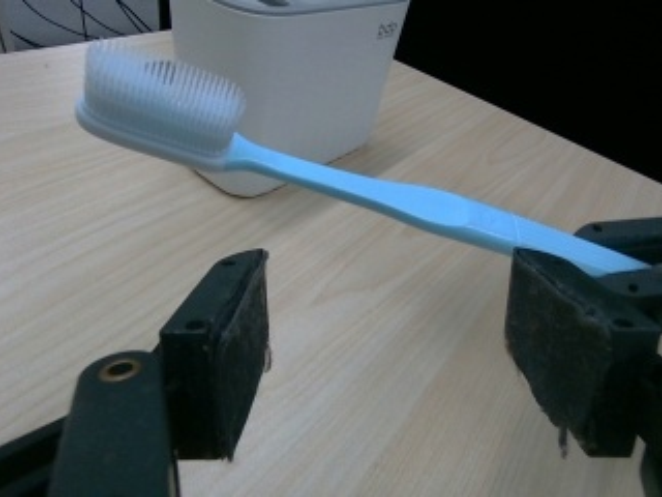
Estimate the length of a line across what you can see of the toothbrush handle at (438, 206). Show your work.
Actual size ≈ 1.1 cm
Edge pixels: (432, 231), (443, 191)
Apparent size = √((443 − 432)² + (231 − 191)²) = 41 px
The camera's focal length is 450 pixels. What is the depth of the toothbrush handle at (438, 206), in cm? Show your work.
Distance from the camera = focal length × actual size / apparent size = 450 × 1.1 / 41 = 12.1 cm
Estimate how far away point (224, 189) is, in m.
0.277
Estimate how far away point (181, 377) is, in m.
0.067
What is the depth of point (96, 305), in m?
0.203
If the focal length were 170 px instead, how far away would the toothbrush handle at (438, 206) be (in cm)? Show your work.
Distance from the camera = focal length × actual size / apparent size = 170 × 1.1 / 41 = 4.6 cm
